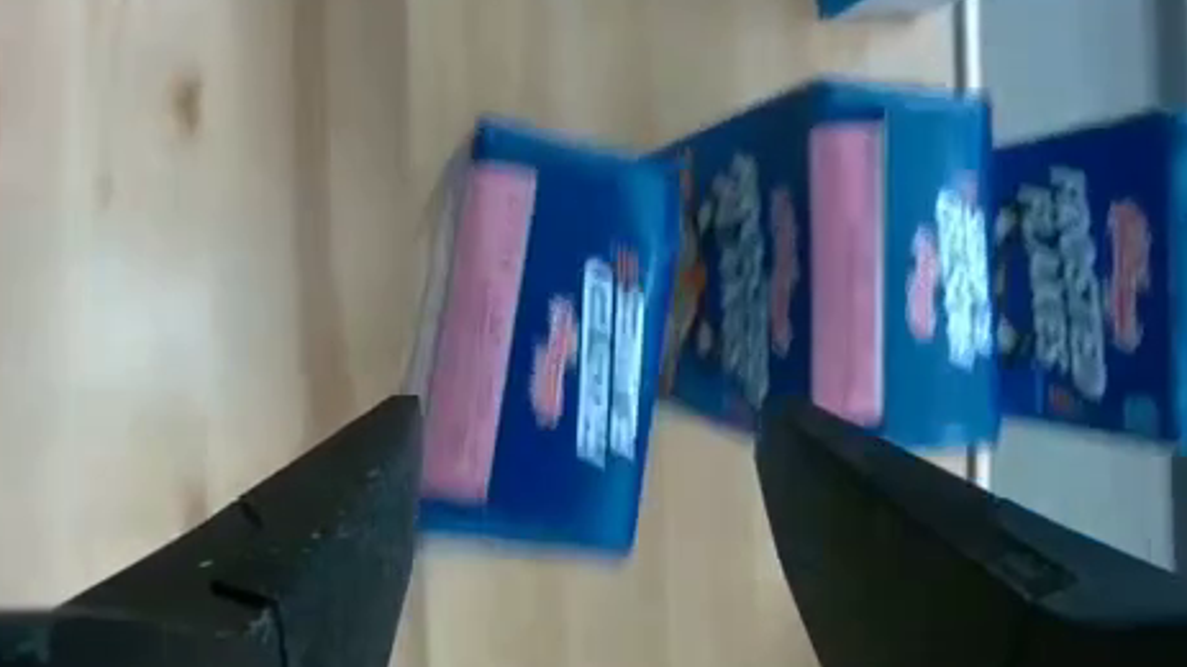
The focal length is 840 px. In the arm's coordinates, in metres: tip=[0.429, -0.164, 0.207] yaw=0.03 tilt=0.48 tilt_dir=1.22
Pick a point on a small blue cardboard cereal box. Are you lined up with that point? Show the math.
Small blue cardboard cereal box: pixel (1160, 273)
Where the gripper would land: (556, 424)
Gap right in the picture: about 0.134 m
Gap up in the picture: about 0.030 m
Picture right, in the arm's axes = (cos(yaw), sin(yaw)) = (cos(0.03), sin(0.03)) = (1.000, 0.030)
Picture up, in the arm's axes = (-sin(yaw), cos(yaw)) = (-0.030, 1.000)
Move = gap right * picture right + gap up * picture up = 0.134 * (1.000, 0.030) + 0.030 * (-0.030, 1.000) = (0.133, 0.034) m
Target = tip + move = (0.429, -0.164) + (0.133, 0.034) = (0.562, -0.130) m
Distance to move = sqrt(0.133^2 + 0.034^2) = 0.137 m
Lined up (within 0.02 m)? 0.137 >= 0.02, so no
